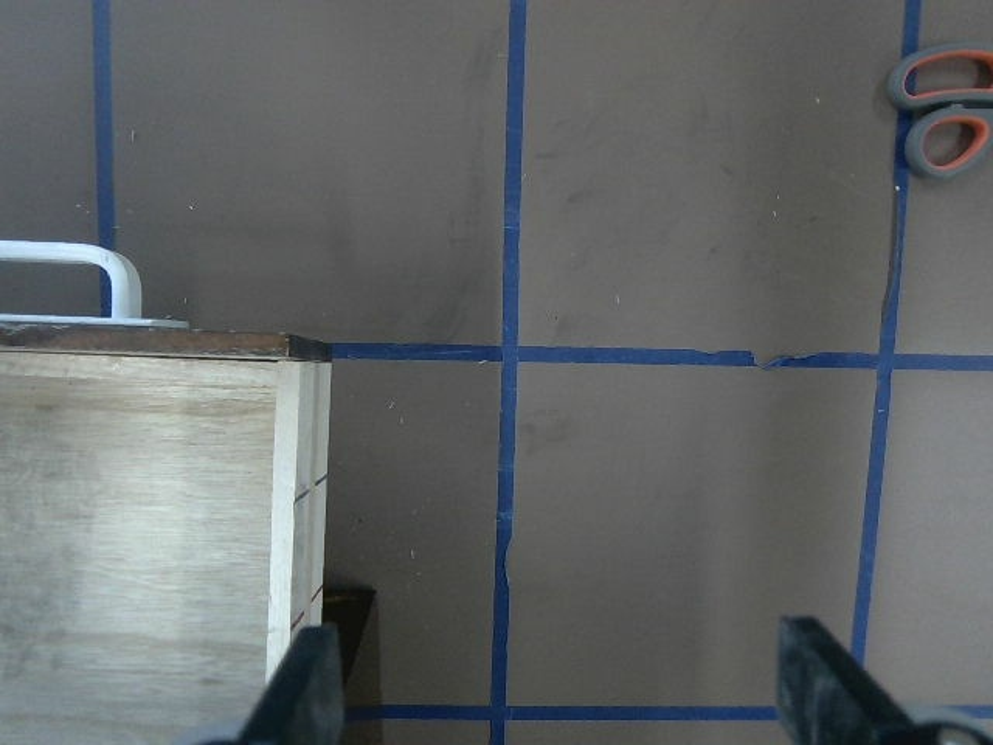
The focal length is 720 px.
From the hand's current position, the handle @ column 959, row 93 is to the right.
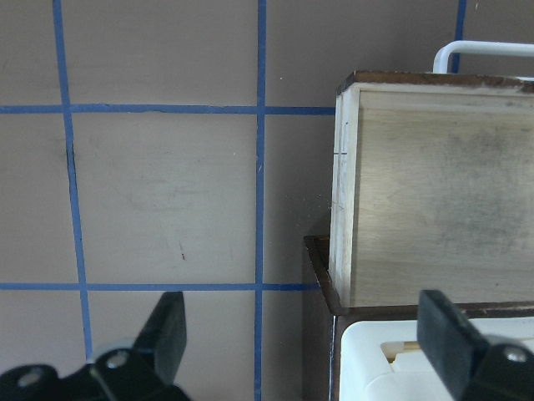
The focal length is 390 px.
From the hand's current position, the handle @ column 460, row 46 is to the right.
